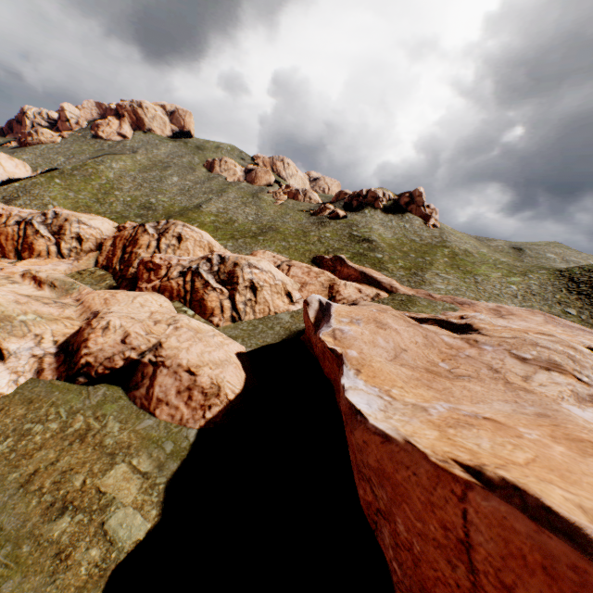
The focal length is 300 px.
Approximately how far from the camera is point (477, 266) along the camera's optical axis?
5169cm

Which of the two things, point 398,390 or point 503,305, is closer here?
point 398,390

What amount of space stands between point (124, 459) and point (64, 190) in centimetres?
7275

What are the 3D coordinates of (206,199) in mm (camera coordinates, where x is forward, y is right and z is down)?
(77750, -23689, -25390)

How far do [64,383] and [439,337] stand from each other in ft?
87.2

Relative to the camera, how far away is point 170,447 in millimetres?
17484

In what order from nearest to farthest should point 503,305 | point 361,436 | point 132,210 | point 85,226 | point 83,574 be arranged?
point 361,436, point 83,574, point 503,305, point 85,226, point 132,210

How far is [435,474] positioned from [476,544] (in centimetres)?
151

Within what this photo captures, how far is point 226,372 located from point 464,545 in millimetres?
17064

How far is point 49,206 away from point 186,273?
4900 centimetres

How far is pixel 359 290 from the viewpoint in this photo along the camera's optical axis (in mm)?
38031

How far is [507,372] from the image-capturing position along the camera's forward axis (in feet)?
53.8

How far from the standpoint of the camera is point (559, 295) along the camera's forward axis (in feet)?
134

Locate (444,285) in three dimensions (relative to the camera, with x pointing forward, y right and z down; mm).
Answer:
(42062, 20966, -1512)

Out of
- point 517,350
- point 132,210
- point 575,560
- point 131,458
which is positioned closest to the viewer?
point 575,560

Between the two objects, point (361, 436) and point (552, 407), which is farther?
point (552, 407)

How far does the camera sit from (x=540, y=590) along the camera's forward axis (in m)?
5.86

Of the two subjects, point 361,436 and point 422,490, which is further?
point 361,436

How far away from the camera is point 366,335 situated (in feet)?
62.4

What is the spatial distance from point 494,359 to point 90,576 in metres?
22.1

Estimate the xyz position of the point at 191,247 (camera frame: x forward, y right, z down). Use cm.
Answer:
(4266, -1513, -700)

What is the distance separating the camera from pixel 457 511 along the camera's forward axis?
730 cm

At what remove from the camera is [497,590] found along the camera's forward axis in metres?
6.44
